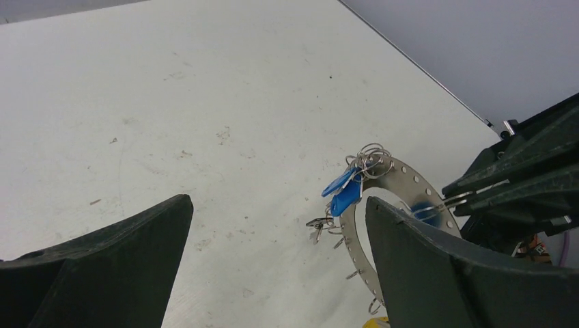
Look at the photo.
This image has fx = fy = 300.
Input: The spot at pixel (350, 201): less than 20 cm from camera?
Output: no
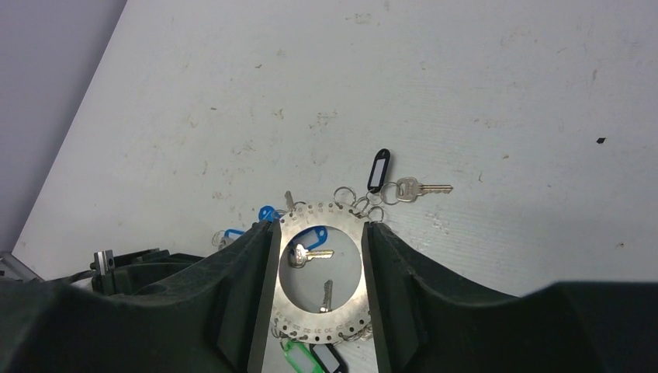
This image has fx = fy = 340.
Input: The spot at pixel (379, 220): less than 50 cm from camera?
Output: yes
